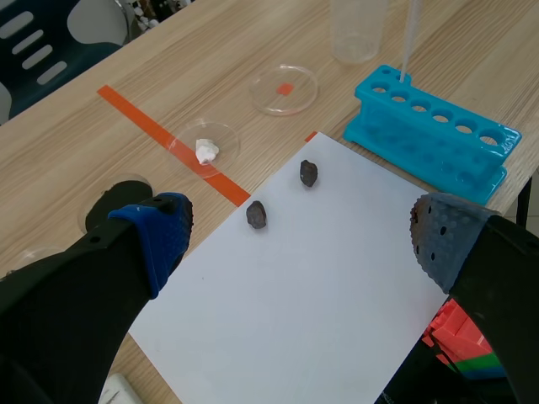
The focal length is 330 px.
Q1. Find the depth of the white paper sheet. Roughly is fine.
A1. 30 cm

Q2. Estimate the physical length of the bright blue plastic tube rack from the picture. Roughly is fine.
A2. 17 cm

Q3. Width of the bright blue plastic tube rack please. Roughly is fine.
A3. 8 cm

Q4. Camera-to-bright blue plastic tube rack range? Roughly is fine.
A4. 32 cm

